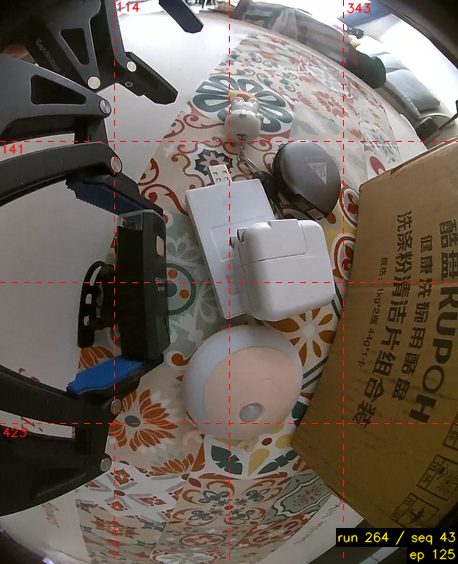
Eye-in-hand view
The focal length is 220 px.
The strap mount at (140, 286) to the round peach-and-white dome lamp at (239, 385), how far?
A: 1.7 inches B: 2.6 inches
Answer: B
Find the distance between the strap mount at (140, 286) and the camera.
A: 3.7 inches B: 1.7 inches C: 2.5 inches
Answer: A
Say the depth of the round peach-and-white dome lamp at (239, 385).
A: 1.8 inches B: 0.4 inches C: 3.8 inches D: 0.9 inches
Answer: C
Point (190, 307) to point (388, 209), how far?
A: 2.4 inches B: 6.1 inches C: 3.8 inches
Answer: B
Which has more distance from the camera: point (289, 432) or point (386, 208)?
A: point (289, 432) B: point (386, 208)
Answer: A
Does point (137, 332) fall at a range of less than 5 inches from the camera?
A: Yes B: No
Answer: A
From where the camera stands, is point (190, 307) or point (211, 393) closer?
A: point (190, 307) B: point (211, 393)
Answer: B
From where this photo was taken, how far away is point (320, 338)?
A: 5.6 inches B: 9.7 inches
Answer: A
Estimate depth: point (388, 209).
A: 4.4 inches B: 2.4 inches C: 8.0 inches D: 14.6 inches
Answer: A
